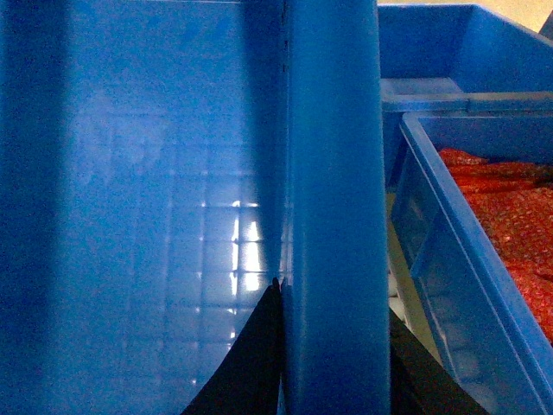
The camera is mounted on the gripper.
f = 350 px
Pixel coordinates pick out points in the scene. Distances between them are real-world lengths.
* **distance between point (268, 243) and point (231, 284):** 3.6 centimetres
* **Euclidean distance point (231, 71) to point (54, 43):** 12.5 centimetres
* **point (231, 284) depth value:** 21.5 centimetres
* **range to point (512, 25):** 69.0 centimetres
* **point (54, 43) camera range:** 23.9 centimetres
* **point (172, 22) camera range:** 23.0 centimetres
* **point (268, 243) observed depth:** 23.0 centimetres
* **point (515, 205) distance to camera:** 41.9 centimetres
